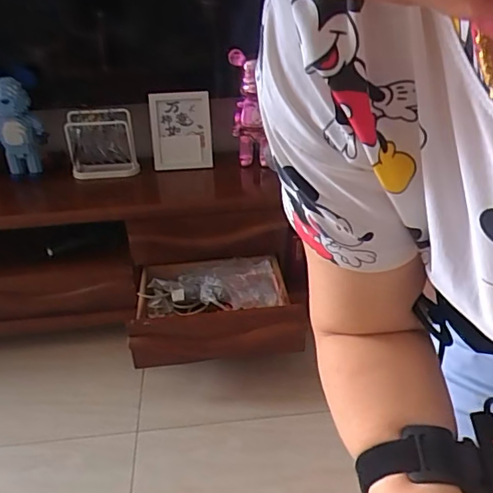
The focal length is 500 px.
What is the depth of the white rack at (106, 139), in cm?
150.3
